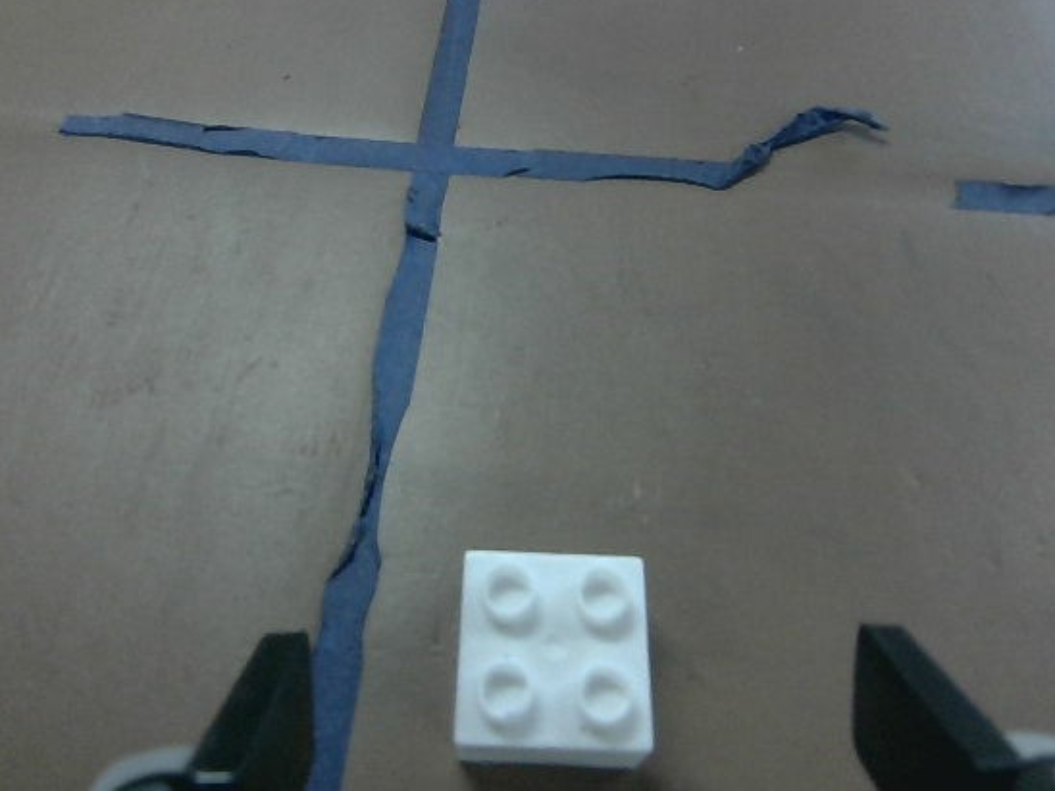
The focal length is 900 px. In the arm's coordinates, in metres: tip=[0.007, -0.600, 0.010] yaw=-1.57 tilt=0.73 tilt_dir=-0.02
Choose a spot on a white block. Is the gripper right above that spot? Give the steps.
White block: pixel (553, 664)
Where the gripper would land: (578, 651)
Error right in the picture ≈ -0.005 m
Error up in the picture ≈ -0.004 m
Picture right, in the arm's axes = (cos(yaw), sin(yaw)) = (cos(-1.57), sin(-1.57)) = (0.001, -1.000)
Picture up, in the arm's axes = (-sin(yaw), cos(yaw)) = (1.000, 0.001)
Move = error right * picture right + error up * picture up = -0.005 * (0.001, -1.000) + (-0.004) * (1.000, 0.001) = (-0.004, 0.005) m
Goal = tip + move = (0.007, -0.600) + (-0.004, 0.005) = (0.003, -0.595) m
Length of the move = sqrt((-0.004)^2 + 0.005^2) = 0.006 m
Lined up (within 0.02 m)? 0.006 < 0.02, so yes
